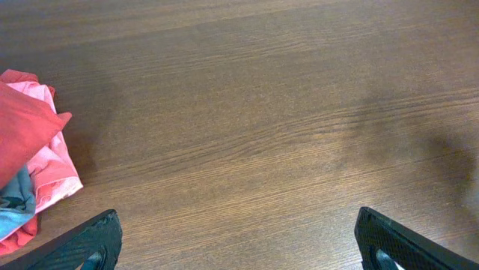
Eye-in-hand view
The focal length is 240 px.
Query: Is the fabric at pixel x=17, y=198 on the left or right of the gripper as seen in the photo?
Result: left
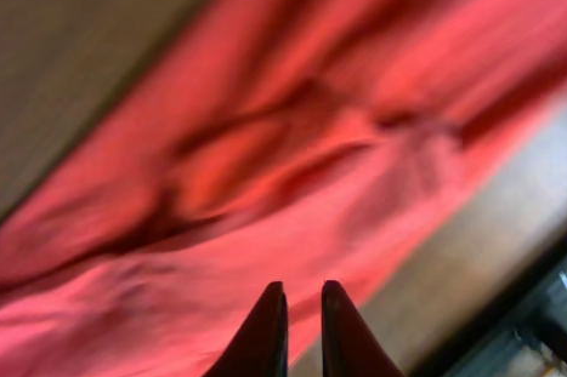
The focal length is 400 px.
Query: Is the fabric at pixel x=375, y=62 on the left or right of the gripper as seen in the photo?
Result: right
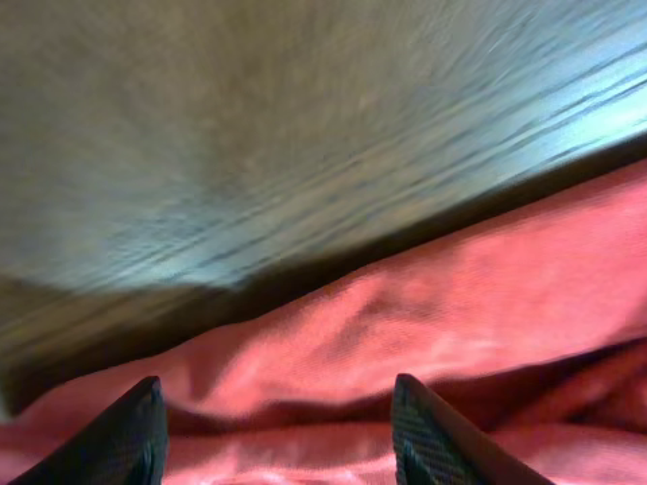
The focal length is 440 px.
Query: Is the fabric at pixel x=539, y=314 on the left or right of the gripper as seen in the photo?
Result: right
